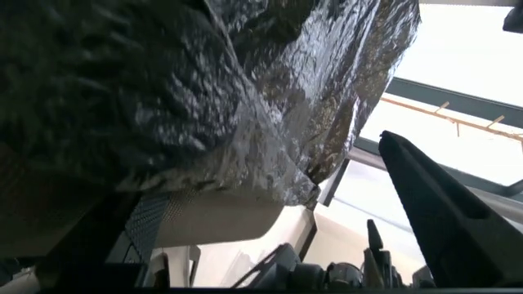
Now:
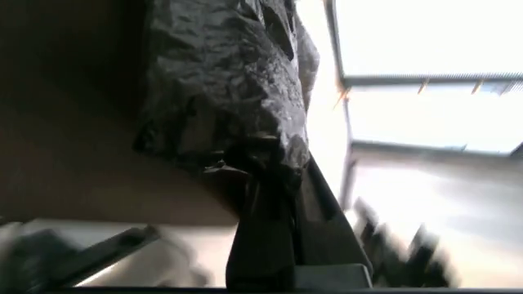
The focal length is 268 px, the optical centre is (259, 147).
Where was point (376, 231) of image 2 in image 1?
[381, 252]
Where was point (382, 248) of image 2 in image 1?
[385, 272]
